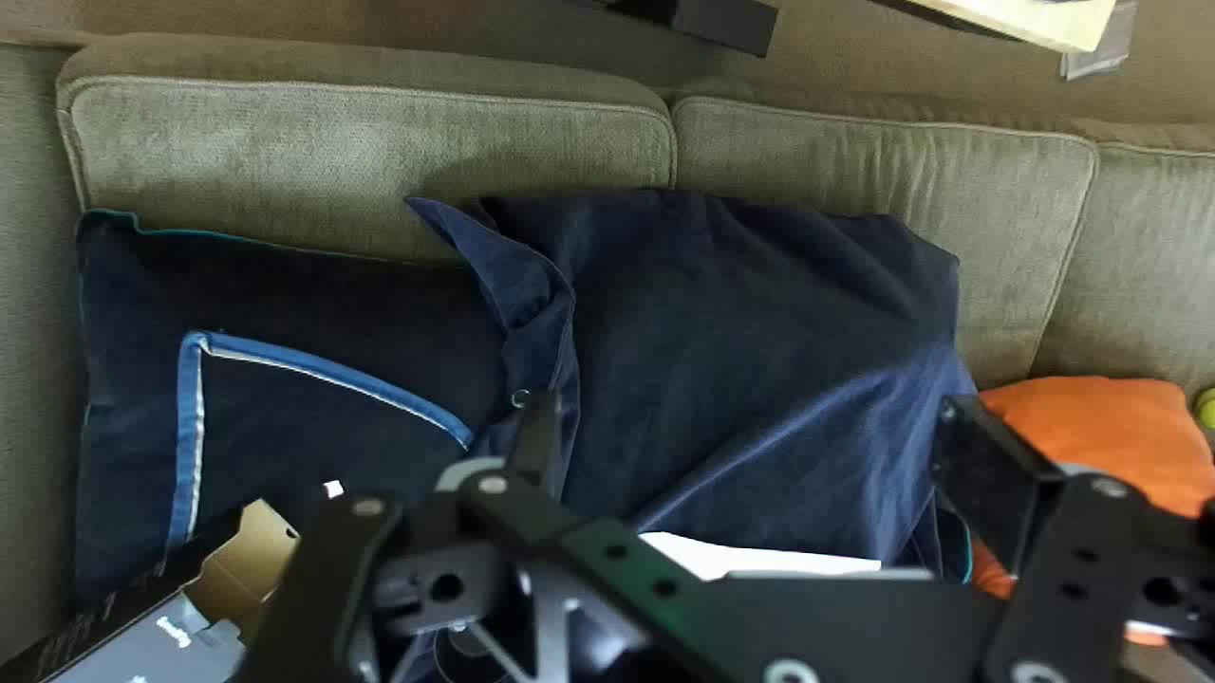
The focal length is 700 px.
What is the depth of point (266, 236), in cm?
66.7
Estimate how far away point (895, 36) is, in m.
0.958
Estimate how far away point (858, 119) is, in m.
0.793
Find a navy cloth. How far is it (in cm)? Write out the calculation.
Pixel: (732, 325)
Endpoints: (90, 401), (966, 374)
Apparent size = sqrt((966 - 90)^2 + (401 - 374)^2) = 876 px
Actual size: about 78.9 cm
Distance from the camera = focal length * actual size / apparent size = 700 * 78.9 / 876 = 63.0 cm
